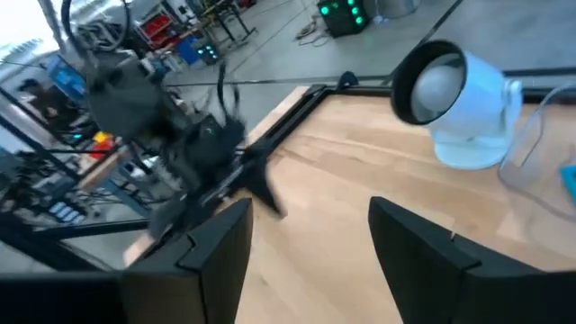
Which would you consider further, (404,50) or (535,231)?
(404,50)

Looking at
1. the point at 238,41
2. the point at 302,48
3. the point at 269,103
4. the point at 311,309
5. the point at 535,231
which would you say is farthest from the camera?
the point at 238,41

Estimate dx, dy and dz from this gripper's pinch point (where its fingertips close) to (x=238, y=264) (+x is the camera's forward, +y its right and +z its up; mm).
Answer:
(-23, -25, -12)

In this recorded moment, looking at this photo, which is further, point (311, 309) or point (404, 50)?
point (404, 50)

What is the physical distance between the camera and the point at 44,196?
65.96 inches

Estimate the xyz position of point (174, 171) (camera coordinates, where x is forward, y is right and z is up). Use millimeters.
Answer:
(318, -122, -11)

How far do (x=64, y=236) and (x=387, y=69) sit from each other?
2479mm

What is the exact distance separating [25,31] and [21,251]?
4856 mm

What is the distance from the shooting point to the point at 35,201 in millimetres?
1650

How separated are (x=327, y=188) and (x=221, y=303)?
498mm

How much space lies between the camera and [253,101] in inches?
141.96

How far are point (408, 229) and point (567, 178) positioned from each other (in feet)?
1.277

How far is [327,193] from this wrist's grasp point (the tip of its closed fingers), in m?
0.449

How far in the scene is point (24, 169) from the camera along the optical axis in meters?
1.780

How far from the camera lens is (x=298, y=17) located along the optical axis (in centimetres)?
508.0

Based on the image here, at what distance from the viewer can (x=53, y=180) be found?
68.55 inches

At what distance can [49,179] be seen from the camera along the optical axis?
68.78 inches

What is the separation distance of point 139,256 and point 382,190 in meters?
0.595

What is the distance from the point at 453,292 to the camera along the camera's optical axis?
0.062 meters

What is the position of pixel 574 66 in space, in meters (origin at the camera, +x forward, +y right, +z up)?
(1.539, 1.527, 0.503)

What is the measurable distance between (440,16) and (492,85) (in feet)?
9.442

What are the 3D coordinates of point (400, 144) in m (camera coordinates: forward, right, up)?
(0.544, 0.212, 0.031)

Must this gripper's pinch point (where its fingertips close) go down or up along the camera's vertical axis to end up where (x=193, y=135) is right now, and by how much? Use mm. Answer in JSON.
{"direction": "up", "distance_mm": 47}

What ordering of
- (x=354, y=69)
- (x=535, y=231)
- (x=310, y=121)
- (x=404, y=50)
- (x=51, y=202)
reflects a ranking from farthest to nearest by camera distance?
(x=354, y=69) → (x=404, y=50) → (x=51, y=202) → (x=310, y=121) → (x=535, y=231)

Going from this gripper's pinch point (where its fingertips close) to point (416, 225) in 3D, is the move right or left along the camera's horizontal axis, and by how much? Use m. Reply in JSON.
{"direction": "right", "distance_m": 0.025}

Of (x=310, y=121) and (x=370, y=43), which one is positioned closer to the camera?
(x=310, y=121)

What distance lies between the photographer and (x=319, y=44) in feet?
12.561
